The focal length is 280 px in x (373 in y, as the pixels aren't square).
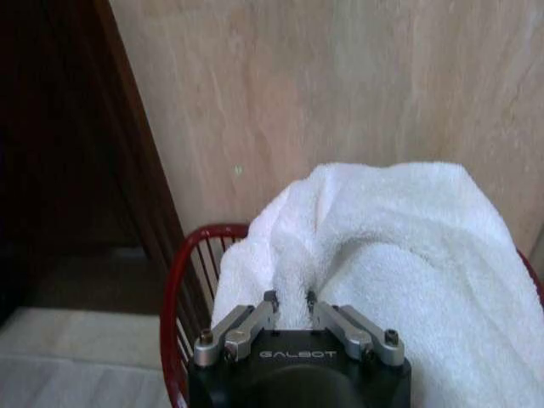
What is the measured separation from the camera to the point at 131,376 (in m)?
0.59

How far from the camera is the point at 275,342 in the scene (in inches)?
5.25

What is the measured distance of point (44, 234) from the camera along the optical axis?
0.62 meters

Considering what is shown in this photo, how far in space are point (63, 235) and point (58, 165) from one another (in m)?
0.16

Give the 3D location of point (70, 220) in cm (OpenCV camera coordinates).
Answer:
(-44.7, 1.8, 59.0)

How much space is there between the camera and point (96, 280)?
2.224 ft

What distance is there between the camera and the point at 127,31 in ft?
0.90

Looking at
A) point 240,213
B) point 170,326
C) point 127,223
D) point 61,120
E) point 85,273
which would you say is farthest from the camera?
point 85,273

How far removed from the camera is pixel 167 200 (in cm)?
40.2

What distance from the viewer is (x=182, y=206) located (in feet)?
1.24

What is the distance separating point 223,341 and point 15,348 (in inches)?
33.33

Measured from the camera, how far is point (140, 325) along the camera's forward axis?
665 millimetres

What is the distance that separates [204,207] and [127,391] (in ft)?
1.34

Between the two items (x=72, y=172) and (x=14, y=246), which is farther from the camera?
(x=14, y=246)

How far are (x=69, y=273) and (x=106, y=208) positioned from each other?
0.820 feet

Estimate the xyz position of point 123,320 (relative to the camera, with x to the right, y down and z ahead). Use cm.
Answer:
(-37.8, 20.9, 67.6)

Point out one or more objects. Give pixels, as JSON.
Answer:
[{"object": "towel", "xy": [399, 246]}]

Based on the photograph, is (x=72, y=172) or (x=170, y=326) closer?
(x=170, y=326)
